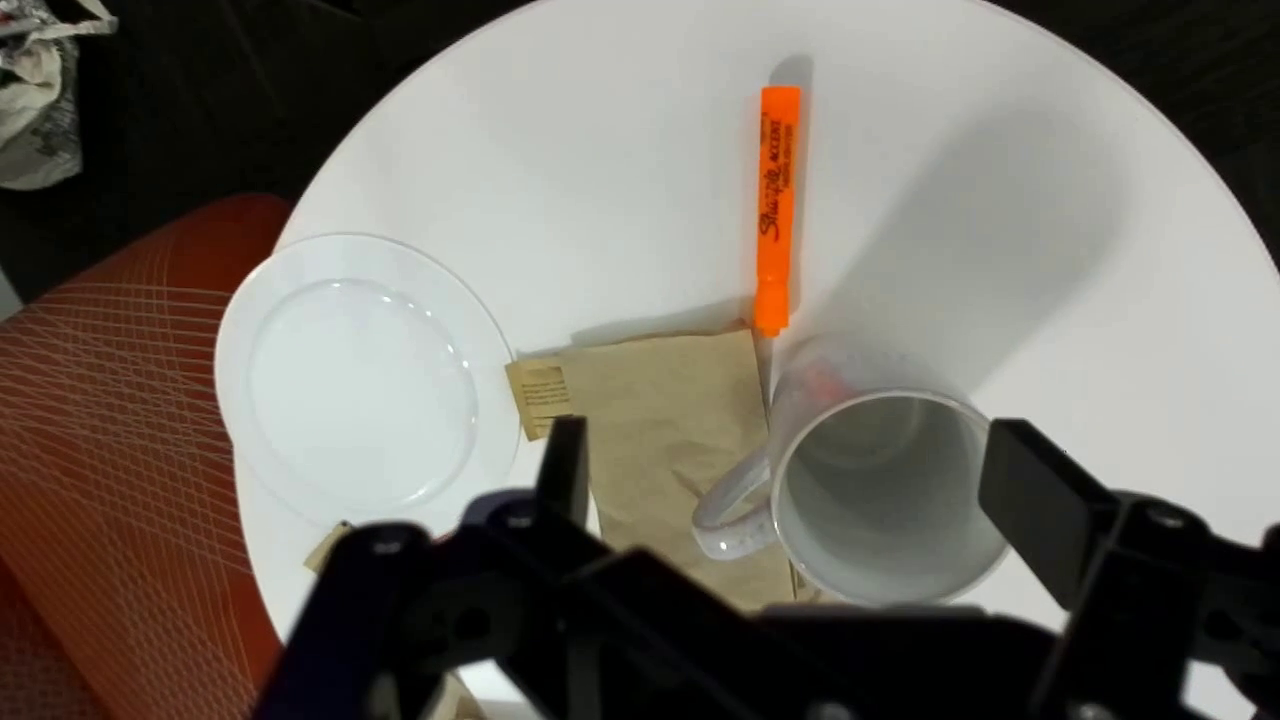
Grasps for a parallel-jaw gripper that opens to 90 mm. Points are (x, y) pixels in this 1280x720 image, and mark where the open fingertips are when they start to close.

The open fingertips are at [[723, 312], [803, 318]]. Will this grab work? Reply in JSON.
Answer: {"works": false, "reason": "off_balance"}

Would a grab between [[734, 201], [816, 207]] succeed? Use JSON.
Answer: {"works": true}

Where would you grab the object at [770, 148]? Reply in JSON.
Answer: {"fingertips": [[736, 216], [814, 216]]}

